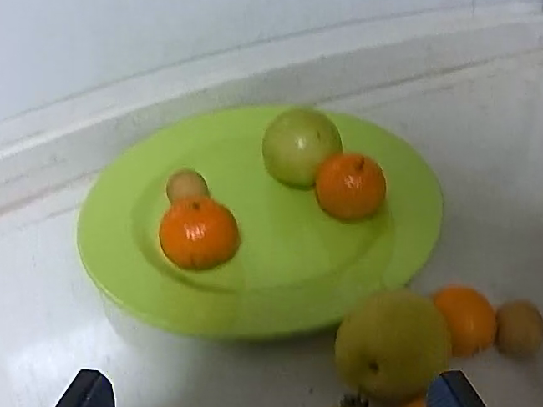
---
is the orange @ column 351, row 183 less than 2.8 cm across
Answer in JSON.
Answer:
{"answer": false}
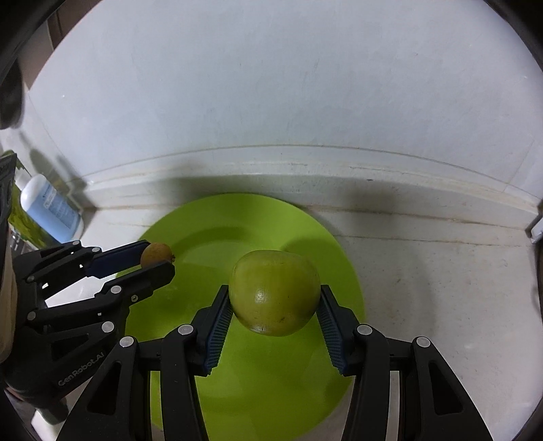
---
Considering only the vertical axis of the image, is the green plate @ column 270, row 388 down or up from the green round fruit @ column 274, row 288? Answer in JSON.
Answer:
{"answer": "down"}
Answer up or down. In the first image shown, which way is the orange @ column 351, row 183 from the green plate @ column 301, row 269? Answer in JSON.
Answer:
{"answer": "up"}
